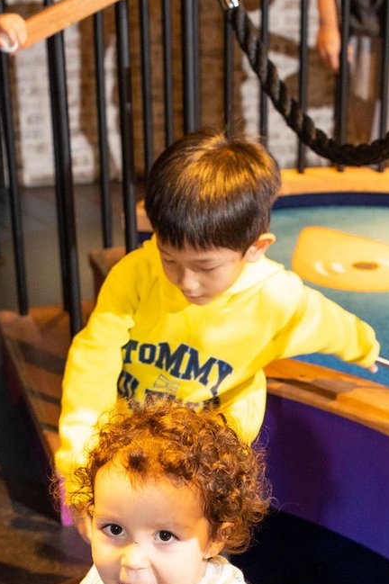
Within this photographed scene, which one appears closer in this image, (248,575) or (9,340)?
(248,575)

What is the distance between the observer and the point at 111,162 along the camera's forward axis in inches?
238

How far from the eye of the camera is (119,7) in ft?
8.75

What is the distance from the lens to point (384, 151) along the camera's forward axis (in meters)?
2.42

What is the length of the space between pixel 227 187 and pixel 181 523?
26.3 inches

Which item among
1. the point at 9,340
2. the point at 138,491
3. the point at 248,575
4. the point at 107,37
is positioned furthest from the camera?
the point at 107,37

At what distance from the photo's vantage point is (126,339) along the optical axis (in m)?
2.03

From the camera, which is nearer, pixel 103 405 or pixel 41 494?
pixel 103 405

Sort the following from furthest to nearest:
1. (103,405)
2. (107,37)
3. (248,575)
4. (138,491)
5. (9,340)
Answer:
1. (107,37)
2. (9,340)
3. (248,575)
4. (103,405)
5. (138,491)

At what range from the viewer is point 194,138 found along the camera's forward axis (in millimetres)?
1958

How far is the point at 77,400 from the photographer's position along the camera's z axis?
6.34ft

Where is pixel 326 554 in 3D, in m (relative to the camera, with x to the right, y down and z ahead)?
(0.30, 0.61, 2.55)

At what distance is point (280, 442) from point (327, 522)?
0.20 meters

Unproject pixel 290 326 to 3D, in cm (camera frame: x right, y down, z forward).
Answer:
(17, 6, 200)

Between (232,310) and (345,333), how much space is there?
24cm

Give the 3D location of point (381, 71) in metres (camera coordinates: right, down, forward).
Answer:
(0.59, -0.69, 3.59)

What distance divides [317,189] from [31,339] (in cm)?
115

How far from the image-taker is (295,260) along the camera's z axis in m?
3.15

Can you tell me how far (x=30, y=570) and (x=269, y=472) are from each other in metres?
0.56

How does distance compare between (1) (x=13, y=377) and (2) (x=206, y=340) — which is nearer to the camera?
(2) (x=206, y=340)

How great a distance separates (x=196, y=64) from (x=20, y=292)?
35.0 inches

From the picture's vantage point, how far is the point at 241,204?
1810 millimetres

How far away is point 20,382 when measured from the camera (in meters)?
2.96
